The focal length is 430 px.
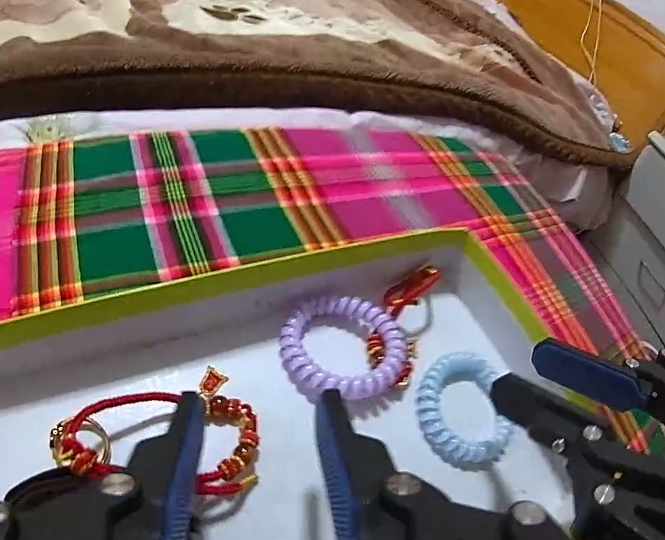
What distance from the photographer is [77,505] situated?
6.2 centimetres

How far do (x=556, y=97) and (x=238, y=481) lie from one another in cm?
88.2

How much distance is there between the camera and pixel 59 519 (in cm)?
5.9

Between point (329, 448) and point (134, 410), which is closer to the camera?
point (329, 448)

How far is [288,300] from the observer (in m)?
0.18

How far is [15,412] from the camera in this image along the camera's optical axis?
0.12 m

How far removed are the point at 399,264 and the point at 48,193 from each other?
189 mm

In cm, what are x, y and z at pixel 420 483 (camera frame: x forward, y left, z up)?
(8.1, -2.0, -4.4)

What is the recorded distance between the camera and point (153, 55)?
1.161 feet

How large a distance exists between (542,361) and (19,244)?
0.25m

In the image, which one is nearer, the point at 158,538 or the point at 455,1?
the point at 158,538

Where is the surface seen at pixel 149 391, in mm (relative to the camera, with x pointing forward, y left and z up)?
(138, 64, -44)

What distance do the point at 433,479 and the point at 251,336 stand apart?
9.8cm

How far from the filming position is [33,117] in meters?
0.30

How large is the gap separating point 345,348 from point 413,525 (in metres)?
0.12

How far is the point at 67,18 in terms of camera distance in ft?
1.62

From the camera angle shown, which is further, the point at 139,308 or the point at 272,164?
the point at 272,164

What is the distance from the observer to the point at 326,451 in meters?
0.10

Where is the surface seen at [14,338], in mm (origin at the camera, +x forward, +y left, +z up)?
(115, 108, -23)

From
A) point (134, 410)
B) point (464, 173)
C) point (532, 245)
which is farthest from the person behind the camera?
point (464, 173)

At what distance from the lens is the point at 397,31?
2.859ft

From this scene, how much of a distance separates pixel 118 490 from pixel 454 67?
0.70m

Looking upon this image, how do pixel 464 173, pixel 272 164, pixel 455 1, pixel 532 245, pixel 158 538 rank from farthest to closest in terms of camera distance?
pixel 455 1 → pixel 464 173 → pixel 532 245 → pixel 272 164 → pixel 158 538
